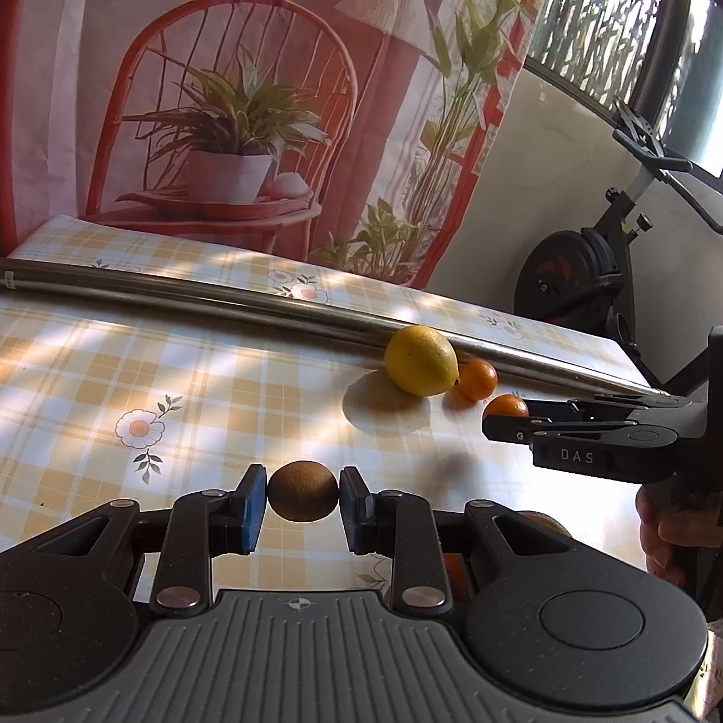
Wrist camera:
For my lab report, what is the width of the lemon near (420, 360)? Use meters. A rough figure will do.
Approx. 0.06 meters.

what depth is the exercise bike near (575, 282) at
Use meters. A rough figure will do.
Approx. 1.11 meters.

